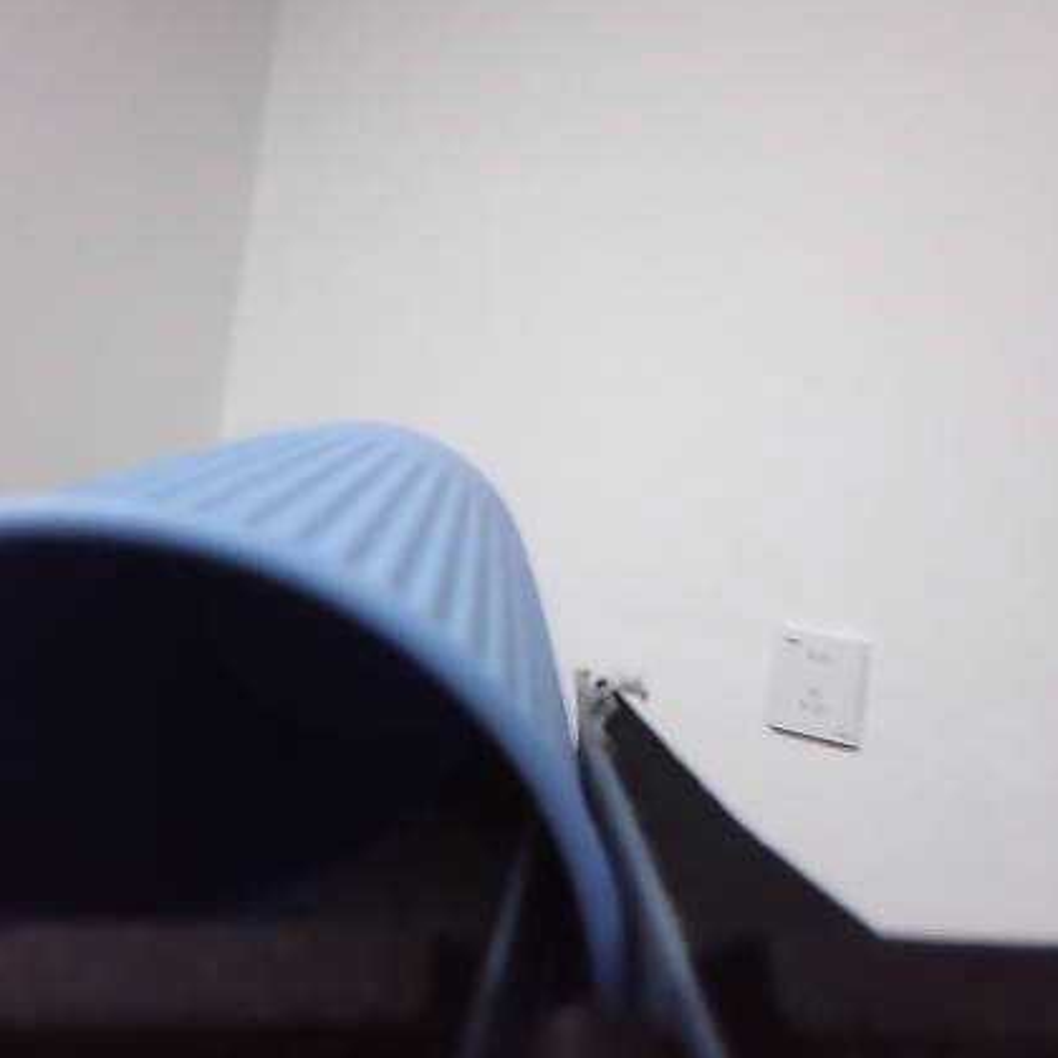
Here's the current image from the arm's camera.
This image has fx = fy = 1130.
the wall socket real width = 3.4 inches
further back: the wall socket or the blue ribbed cup = The wall socket
